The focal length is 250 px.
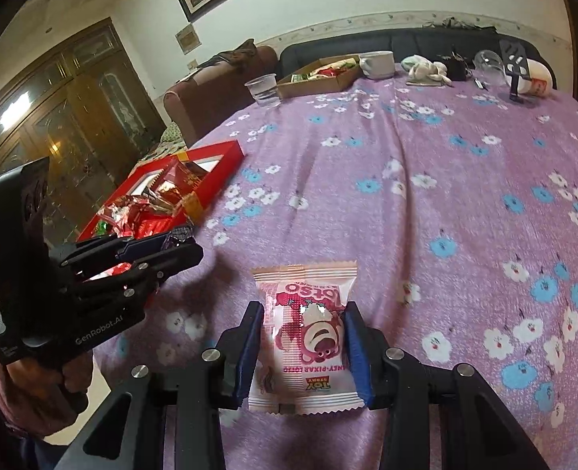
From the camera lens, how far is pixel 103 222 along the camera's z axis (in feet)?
0.965

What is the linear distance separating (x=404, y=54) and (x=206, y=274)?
5.000 ft

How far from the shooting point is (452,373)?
0.060 m

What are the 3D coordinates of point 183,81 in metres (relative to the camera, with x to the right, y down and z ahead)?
(-0.624, -0.898, 1.135)

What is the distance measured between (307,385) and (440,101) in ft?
1.400

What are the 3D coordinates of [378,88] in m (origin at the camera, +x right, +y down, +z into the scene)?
(0.174, -0.294, 0.404)

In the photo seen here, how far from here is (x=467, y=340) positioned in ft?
0.329

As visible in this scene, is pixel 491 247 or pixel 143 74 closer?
pixel 491 247

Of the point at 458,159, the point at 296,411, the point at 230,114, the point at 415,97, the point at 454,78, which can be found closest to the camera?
the point at 296,411

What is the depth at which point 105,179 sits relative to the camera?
2351 millimetres

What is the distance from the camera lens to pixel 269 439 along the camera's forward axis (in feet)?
0.323

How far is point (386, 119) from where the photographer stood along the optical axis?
294 mm

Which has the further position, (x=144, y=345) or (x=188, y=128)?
(x=188, y=128)

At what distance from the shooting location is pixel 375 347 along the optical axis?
7.9cm

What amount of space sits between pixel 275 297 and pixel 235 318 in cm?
7.2

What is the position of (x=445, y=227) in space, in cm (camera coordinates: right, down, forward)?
(11.6, -0.7, 15.7)

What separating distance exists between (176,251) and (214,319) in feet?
0.186

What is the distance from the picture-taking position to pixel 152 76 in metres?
2.370

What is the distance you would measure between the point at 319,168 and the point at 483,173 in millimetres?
176

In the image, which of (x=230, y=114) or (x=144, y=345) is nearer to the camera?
(x=144, y=345)

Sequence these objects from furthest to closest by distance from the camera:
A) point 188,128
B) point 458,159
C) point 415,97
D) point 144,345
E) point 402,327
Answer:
point 188,128, point 415,97, point 458,159, point 144,345, point 402,327

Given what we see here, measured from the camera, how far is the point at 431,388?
5.8 centimetres

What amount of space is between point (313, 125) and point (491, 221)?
28.6cm
